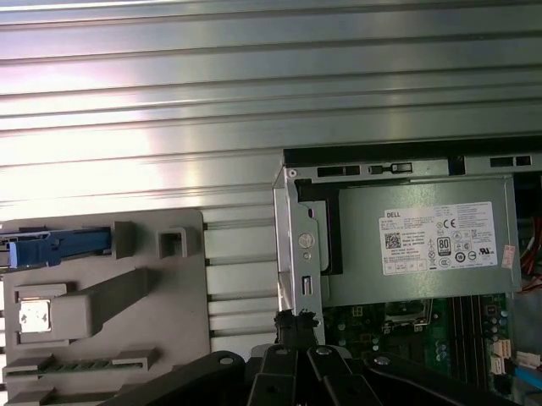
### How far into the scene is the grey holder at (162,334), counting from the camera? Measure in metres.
0.360 m

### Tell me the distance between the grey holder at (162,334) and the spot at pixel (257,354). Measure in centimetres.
27.9 cm

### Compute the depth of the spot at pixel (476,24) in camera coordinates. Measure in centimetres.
38.3 cm

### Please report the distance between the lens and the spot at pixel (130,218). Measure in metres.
0.365 m

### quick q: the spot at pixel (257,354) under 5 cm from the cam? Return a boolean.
false

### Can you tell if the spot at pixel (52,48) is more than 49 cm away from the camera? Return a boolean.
false

